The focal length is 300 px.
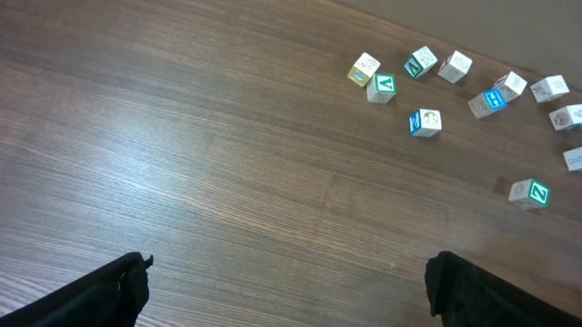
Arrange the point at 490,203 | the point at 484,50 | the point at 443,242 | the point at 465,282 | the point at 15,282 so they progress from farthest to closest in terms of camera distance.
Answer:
1. the point at 484,50
2. the point at 490,203
3. the point at 443,242
4. the point at 15,282
5. the point at 465,282

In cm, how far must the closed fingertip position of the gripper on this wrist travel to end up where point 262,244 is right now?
27.3

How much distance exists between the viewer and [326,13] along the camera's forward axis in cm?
47.7

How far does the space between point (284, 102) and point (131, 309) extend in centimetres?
35.9

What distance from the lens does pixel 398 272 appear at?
0.37 metres

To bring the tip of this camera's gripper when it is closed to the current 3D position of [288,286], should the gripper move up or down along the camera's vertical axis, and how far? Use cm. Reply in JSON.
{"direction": "down", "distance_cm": 11.1}

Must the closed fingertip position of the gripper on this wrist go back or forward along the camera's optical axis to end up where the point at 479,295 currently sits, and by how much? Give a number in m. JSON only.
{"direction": "back", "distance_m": 0.021}

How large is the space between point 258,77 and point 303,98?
7.1 cm

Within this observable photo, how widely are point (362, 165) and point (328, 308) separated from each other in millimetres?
187

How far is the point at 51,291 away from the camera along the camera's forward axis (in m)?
0.31

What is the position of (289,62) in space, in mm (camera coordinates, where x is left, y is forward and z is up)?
(3, 440, 153)

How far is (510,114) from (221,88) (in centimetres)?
45.6

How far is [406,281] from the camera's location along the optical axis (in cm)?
37.0

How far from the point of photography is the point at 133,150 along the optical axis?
368 millimetres

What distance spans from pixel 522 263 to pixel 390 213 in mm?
197

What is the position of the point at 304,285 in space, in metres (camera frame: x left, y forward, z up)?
(-0.015, 0.352, -0.144)

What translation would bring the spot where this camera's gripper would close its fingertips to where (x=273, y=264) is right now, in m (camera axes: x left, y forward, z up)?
(0.021, 0.258, -0.086)

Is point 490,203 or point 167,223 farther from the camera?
point 490,203

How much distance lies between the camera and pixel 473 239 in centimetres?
39.9

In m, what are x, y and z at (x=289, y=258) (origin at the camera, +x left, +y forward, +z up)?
(0.002, 0.359, -0.114)

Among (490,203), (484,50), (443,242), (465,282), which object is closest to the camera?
(465,282)

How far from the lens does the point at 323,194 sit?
0.39 meters

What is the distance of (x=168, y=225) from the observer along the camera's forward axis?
0.35 m

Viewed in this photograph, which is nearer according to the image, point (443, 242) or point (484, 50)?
point (443, 242)

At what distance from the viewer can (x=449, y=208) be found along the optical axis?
40.8 cm

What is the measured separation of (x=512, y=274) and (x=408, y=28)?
1.323 ft
